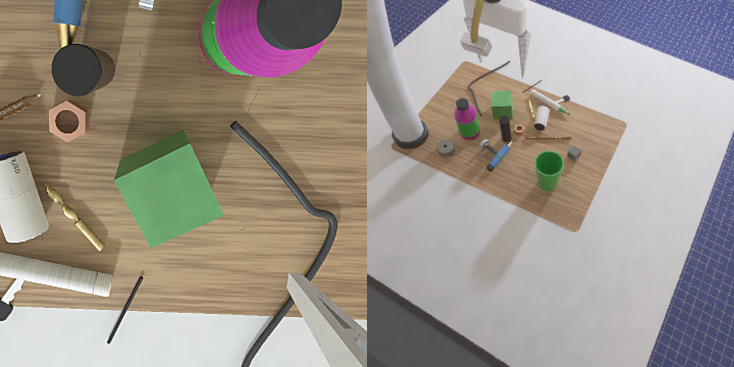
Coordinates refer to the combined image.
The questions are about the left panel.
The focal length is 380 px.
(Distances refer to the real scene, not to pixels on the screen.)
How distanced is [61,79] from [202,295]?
21.8cm

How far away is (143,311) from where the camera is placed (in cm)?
32.8

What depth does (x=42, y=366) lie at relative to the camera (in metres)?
0.339

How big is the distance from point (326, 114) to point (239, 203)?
91mm

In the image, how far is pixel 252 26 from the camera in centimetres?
17.3

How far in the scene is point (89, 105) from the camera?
272 mm

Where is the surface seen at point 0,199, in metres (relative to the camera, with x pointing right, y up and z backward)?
(-0.129, -0.011, -0.254)

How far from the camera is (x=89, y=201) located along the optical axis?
294 mm

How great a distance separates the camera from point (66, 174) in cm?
28.6

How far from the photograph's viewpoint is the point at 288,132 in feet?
0.956

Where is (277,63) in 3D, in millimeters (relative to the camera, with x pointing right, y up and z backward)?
(44, 57, -186)

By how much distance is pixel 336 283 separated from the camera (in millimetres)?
334

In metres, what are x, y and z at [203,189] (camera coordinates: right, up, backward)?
(0.012, -0.004, -0.243)

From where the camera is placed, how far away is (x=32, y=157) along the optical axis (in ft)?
0.918
